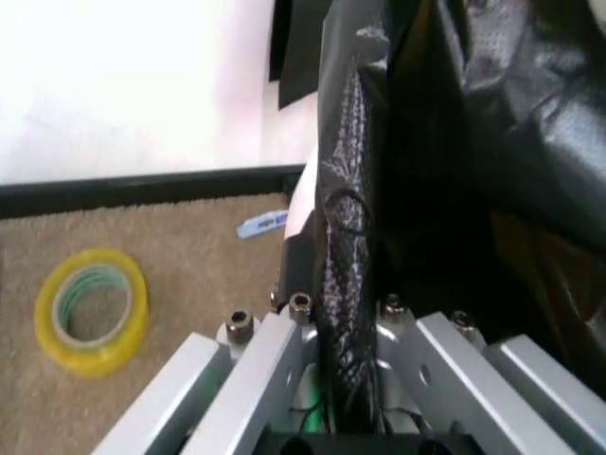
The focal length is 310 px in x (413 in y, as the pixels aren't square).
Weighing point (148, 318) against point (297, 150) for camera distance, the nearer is point (148, 318).
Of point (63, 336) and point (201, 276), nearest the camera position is point (63, 336).
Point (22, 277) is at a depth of 400 mm.
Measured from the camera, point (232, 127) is 459 mm away.
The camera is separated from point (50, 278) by 388 mm.
